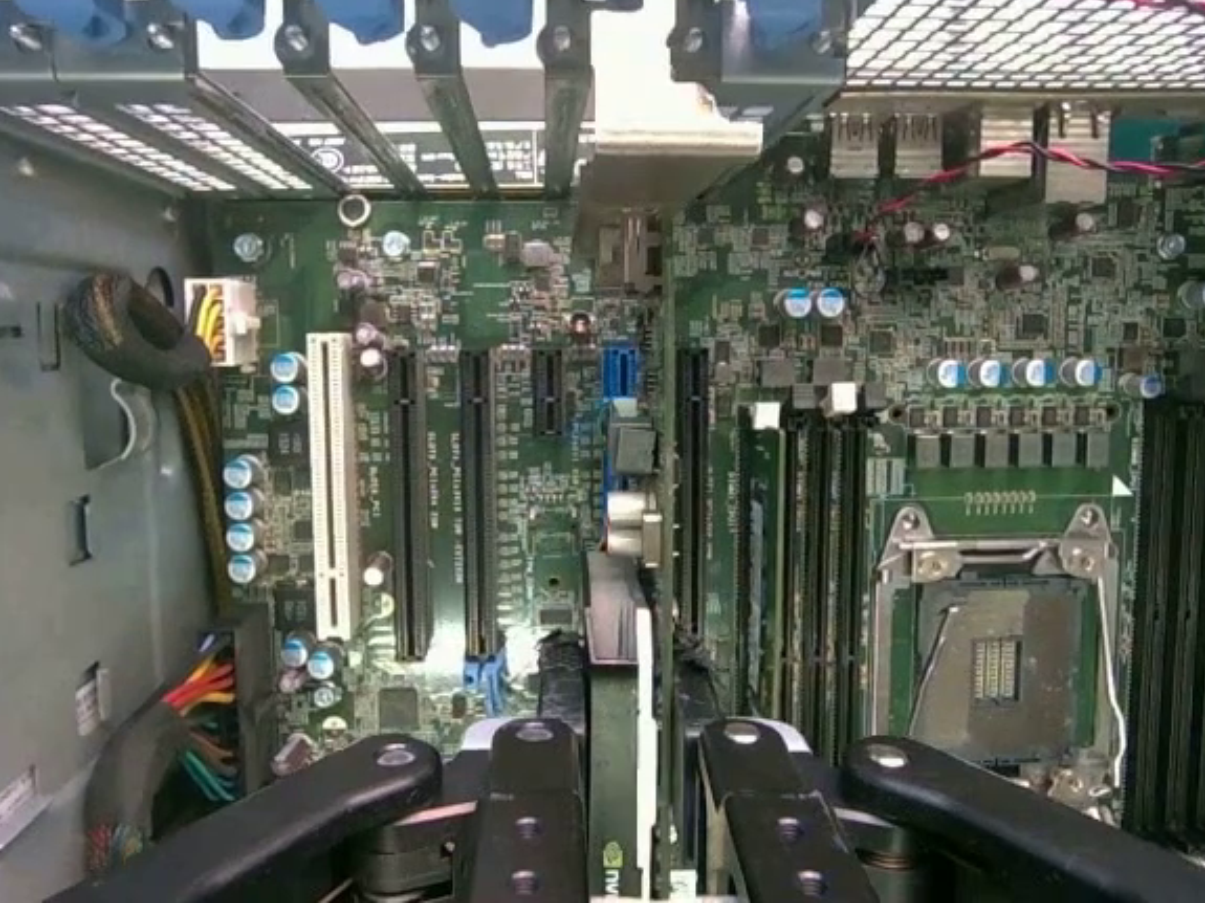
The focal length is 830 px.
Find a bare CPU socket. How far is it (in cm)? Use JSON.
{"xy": [998, 663], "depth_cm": 25.1}
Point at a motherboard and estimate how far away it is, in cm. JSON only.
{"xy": [474, 315], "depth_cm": 23.8}
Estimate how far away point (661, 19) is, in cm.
12.9
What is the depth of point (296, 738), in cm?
24.3
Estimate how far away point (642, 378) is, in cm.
23.8
